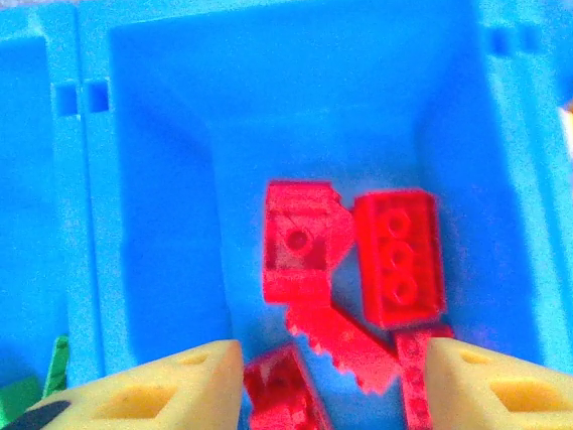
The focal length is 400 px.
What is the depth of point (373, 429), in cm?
22.9
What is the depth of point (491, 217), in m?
0.157
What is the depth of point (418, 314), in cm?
19.7
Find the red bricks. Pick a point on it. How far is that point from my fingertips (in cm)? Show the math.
Where the fingertips would meet: pixel (332, 361), depth ≈ 9.3 cm
Red bricks: pixel (398, 258), depth ≈ 20.0 cm
Ahead = object depth - fingertip depth = 20.0 - 9.3 = 10.7 cm
Right of the fingertips ≈ 3.5 cm
Down from the fingertips ≈ -1.2 cm
Distance = √(ahead² + right² + down²) = √(10.7² + 3.5² + (-1.2)²) = 11.3 cm
